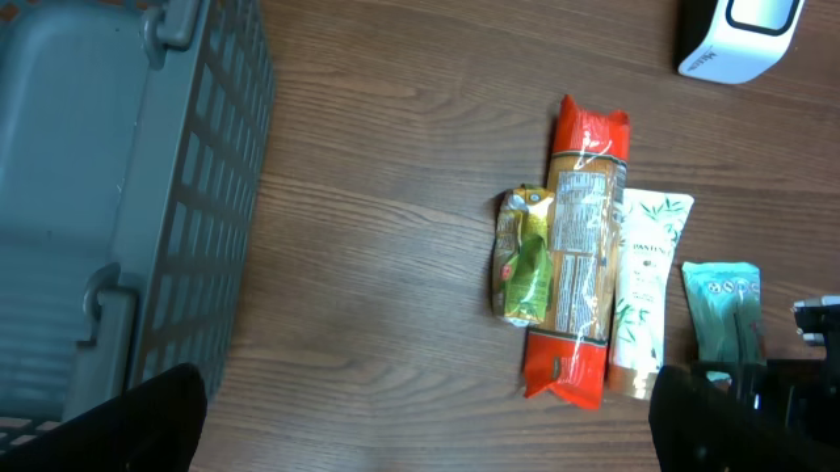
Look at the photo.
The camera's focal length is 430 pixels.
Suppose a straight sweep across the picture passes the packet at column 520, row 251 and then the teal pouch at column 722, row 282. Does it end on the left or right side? right
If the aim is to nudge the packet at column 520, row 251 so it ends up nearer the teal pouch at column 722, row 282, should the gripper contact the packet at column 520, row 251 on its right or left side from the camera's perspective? left
